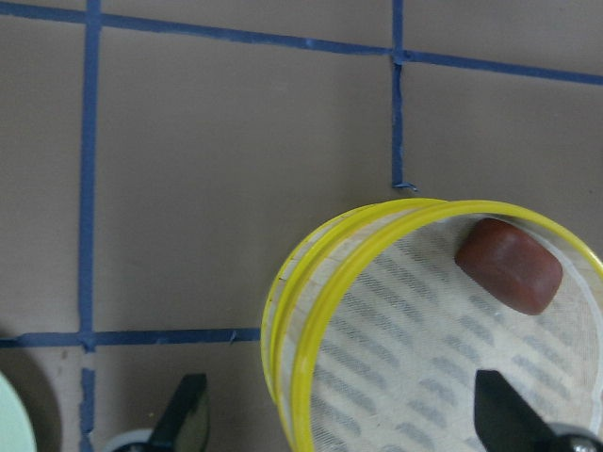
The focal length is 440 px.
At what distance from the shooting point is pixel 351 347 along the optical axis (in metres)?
0.266

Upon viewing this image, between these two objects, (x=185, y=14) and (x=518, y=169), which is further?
(x=518, y=169)

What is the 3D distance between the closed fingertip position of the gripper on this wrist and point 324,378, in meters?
0.105

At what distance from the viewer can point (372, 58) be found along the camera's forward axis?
0.378 meters

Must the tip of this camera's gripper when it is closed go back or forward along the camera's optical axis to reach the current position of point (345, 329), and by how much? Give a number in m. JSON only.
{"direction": "forward", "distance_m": 0.103}

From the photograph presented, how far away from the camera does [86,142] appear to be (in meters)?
0.325

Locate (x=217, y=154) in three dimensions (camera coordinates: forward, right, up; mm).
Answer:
(345, -69, 58)

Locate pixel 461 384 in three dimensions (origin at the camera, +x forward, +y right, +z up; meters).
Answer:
(0.284, 0.102, -0.102)

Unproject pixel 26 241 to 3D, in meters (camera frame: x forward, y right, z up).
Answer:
(0.313, -0.199, -0.010)

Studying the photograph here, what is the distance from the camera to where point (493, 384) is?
0.446ft

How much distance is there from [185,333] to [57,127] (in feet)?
0.589

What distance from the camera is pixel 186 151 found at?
13.37 inches

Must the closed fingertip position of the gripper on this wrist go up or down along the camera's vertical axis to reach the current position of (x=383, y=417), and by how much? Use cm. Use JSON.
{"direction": "down", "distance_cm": 6.0}

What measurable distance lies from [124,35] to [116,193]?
12.2 cm

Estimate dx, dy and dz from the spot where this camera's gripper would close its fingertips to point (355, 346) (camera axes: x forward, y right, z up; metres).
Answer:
(0.106, 0.019, -0.015)

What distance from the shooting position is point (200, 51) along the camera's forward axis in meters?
0.345

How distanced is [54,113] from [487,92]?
364mm

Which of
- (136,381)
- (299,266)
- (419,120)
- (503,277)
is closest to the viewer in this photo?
(503,277)

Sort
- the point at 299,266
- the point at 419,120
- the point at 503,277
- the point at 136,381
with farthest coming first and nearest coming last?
the point at 419,120
the point at 136,381
the point at 299,266
the point at 503,277

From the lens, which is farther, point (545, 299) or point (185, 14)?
point (185, 14)

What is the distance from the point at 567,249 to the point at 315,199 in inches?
7.19

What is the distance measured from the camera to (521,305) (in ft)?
0.869

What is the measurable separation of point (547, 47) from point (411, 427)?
37.1 centimetres

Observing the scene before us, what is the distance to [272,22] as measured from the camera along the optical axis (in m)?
0.360

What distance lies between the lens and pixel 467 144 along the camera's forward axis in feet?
1.293

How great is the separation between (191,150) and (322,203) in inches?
4.44

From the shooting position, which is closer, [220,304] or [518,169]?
[220,304]
